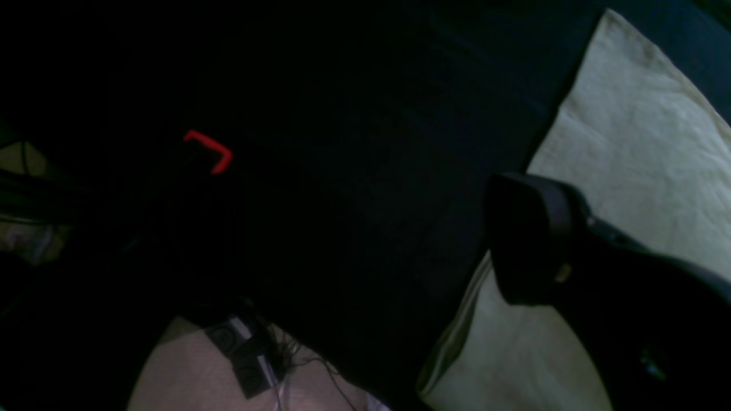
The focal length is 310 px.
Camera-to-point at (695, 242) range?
roughly 9.3 inches
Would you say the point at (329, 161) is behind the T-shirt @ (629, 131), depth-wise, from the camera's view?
no
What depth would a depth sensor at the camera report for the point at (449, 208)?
roughly 8.3 inches
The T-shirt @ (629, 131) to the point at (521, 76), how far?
roughly 3.9 inches
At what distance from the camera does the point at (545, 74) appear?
roughly 9.7 inches
